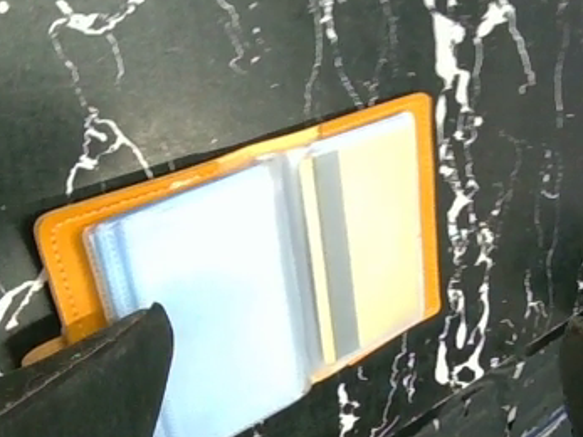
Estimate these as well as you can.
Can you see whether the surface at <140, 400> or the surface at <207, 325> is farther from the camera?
The more distant is the surface at <207, 325>.

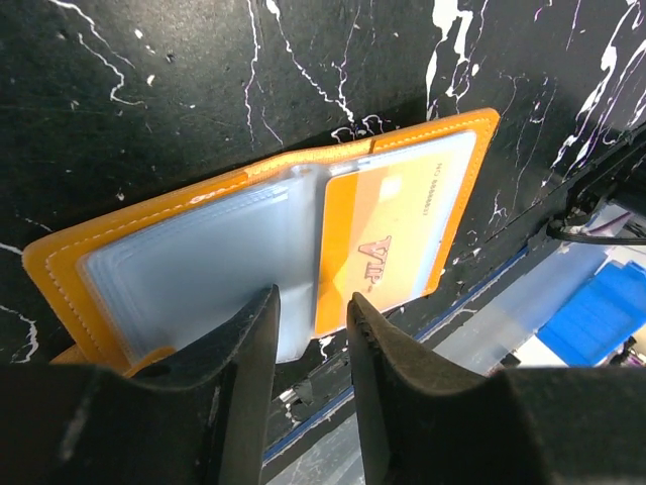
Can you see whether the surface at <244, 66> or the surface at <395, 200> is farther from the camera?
The more distant is the surface at <395, 200>.

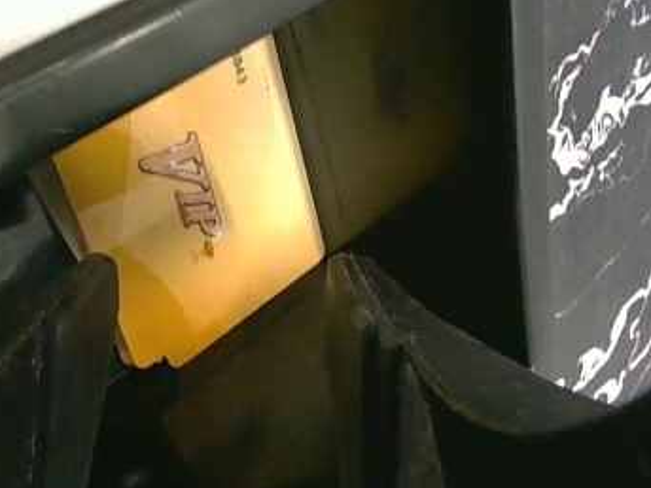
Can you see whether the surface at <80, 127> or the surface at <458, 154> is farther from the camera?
The more distant is the surface at <458, 154>.

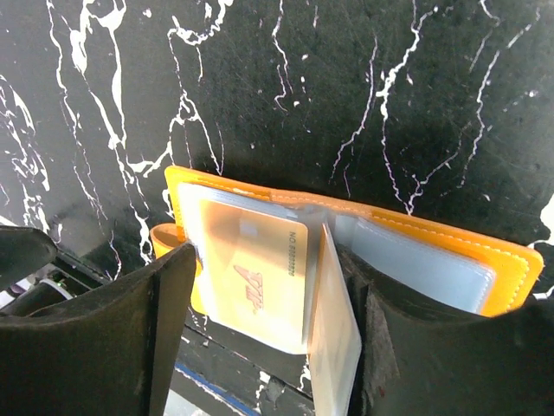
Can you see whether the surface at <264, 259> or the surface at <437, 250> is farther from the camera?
The more distant is the surface at <264, 259>.

